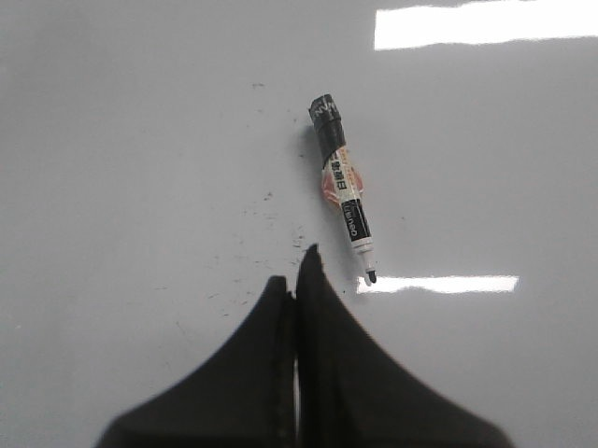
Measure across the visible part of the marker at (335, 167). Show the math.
Actual size: about 13.5 cm
Opposite edges: (314, 100), (373, 282)
Apparent size = sqrt((373 - 314)^2 + (282 - 100)^2) = 191 px
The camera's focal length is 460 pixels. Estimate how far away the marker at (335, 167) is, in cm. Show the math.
Distance = focal length * actual size / apparent size = 460 * 13.5 / 191 = 32.5 cm
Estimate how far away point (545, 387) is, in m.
0.306
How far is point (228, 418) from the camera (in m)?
0.057
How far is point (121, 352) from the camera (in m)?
0.327
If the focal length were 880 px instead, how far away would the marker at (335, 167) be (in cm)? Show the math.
Distance = focal length * actual size / apparent size = 880 * 13.5 / 191 = 62.2 cm
